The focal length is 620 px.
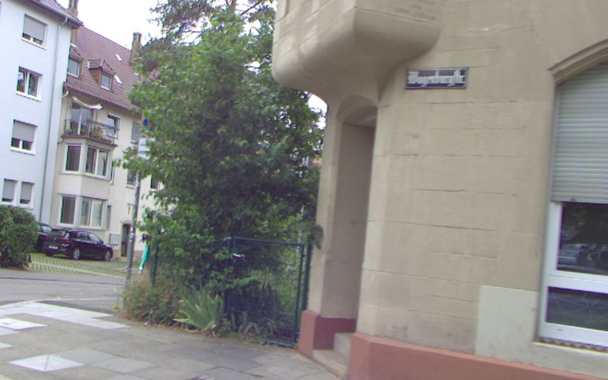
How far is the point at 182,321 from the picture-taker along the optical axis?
799 centimetres

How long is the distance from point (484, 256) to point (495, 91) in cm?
140

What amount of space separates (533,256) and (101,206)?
3671cm

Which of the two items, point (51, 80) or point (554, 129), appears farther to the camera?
point (51, 80)

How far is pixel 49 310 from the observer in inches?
335

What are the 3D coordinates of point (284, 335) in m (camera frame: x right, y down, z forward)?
(-0.27, 1.94, 8.46)

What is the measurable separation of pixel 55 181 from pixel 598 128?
3365 centimetres

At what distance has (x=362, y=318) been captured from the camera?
20.1 feet

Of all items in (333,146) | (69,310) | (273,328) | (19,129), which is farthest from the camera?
(19,129)

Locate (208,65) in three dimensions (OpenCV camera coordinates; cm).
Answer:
(-111, -138, 715)

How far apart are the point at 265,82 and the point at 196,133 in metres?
1.41

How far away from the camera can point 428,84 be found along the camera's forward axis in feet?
19.4

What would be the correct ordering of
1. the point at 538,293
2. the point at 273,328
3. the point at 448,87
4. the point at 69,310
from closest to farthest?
the point at 538,293 < the point at 448,87 < the point at 273,328 < the point at 69,310

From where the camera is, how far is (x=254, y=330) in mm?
7990

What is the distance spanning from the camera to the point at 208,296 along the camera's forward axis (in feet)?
26.2

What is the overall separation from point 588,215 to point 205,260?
467 cm

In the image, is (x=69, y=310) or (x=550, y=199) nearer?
(x=550, y=199)

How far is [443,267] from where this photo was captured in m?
5.70

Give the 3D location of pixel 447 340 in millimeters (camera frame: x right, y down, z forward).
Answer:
(1262, 1295, 5616)

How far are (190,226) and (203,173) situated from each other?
76 cm

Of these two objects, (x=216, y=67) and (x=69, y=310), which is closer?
(x=216, y=67)

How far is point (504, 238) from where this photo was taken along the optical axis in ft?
18.1

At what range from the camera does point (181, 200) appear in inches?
349
